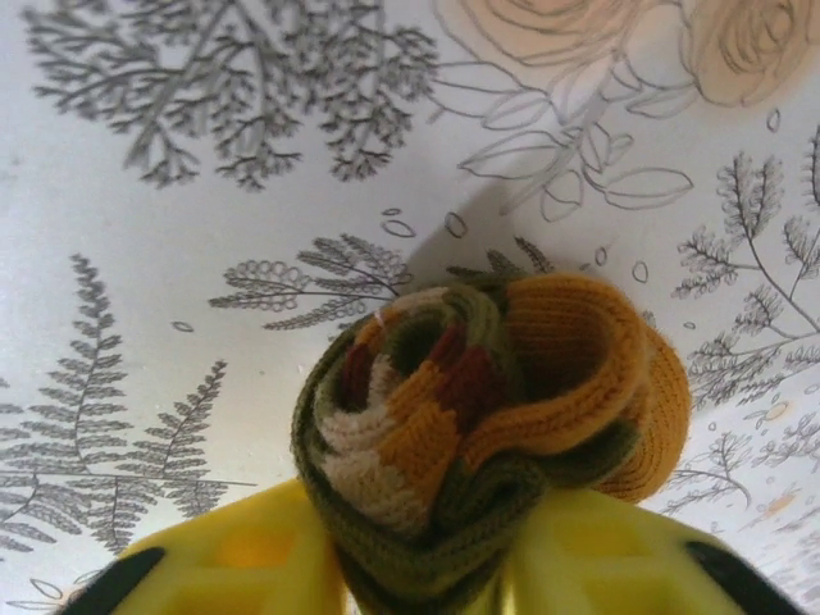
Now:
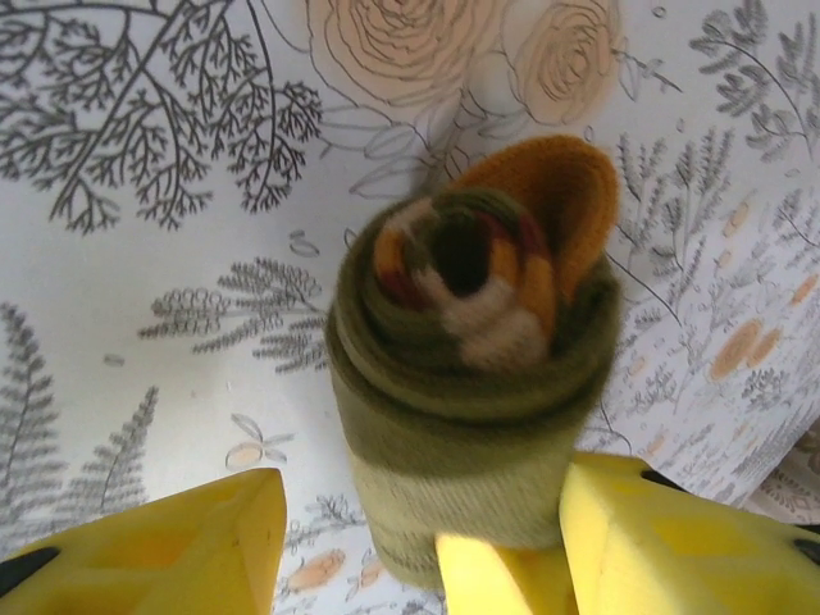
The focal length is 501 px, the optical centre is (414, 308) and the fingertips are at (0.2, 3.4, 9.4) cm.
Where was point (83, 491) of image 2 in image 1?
[147, 453]
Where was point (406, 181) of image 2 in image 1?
[528, 161]
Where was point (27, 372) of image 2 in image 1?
[97, 327]
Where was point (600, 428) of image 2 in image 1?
[715, 474]
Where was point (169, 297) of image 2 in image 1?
[245, 267]
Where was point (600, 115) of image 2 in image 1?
[794, 98]
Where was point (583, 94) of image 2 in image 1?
[778, 66]
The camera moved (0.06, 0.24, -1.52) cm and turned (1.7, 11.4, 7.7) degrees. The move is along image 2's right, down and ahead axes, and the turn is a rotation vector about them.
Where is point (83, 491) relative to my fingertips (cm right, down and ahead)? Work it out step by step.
Same point in image 1: (147, 453)
Lens distortion: small
With the camera's turn undone = (147, 453) rotated by (-1.7, -11.4, -7.7) degrees = (26, 538)
Parallax in x = 26 - 83 = -57 px
Pixels from centre = 26 - 414 = -388 px
Depth = (focal length * move right - pixels from centre * move ahead) / parallax = (501 * 0.06 - (-388) * (-1.52)) / (-57) = (30.06 - 589.76) / (-57) = -559.7 / (-57) = 9.8 cm
Right of the camera = (x - centre x) * depth / focal length = (83 - 414) * 9.8 / 501 = -6.5 cm
Down from the camera = (y - centre y) * depth / focal length = (491 - 308) * 9.8 / 501 = 3.6 cm
From the fingertips = (right, down, depth) - fingertips = (-6.5, 3.6, 9.8) - (0.2, 3.4, 9.4) = (-6.7, 0.2, 0.4) cm
Between the fingers? no
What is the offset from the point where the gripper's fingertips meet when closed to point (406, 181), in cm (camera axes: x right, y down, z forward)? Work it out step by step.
Same point in image 1: (528, 161)
Lens distortion: small
With the camera's turn undone = (528, 161) rotated by (-1.7, -11.4, -7.7) degrees = (407, 173)
Parallax in y = 173 - 181 = -8 px, too small to triangulate
Estimated depth ~ 10.2 cm
Right of the camera = (x - centre x) * depth / focal length = (406 - 414) * 10.2 / 501 = -0.2 cm
Down from the camera = (y - centre y) * depth / focal length = (181 - 308) * 10.2 / 501 = -2.6 cm
From the fingertips = (right, down, depth) - fingertips = (-0.2, -2.6, 10.2) - (0.2, 3.4, 9.4) = (-0.4, -6.0, 0.8) cm
Between the fingers? no
